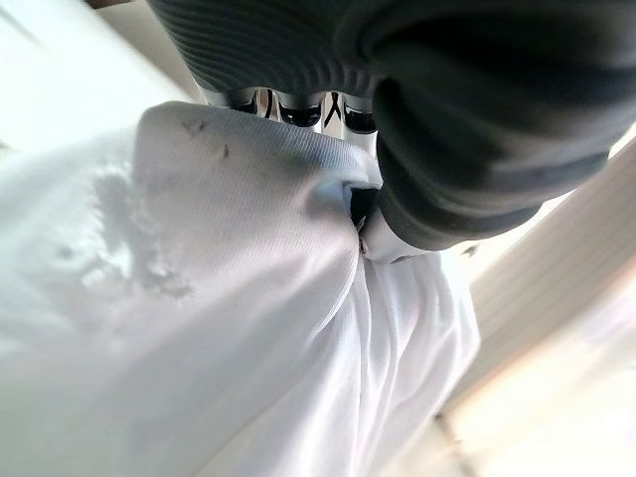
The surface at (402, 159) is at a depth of 65mm.
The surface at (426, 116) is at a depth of 56mm.
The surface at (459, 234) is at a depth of 73mm.
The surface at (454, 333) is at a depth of 120mm.
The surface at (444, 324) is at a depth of 117mm.
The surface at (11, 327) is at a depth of 112mm.
